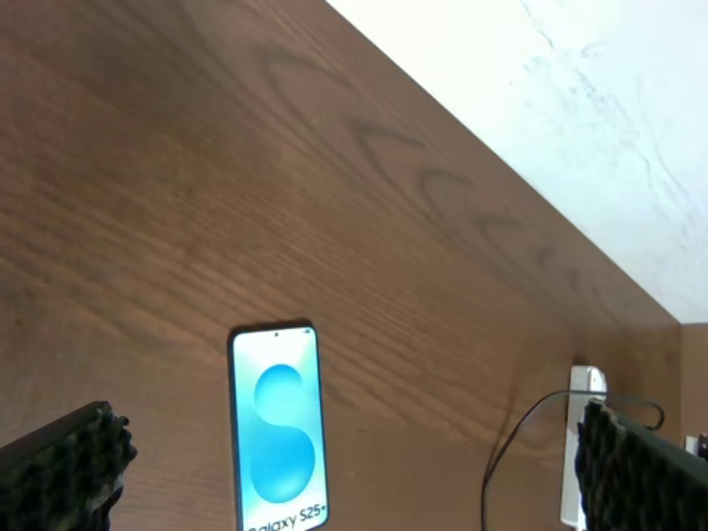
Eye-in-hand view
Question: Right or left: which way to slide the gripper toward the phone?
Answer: Left

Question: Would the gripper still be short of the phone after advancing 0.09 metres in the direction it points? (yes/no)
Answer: Yes

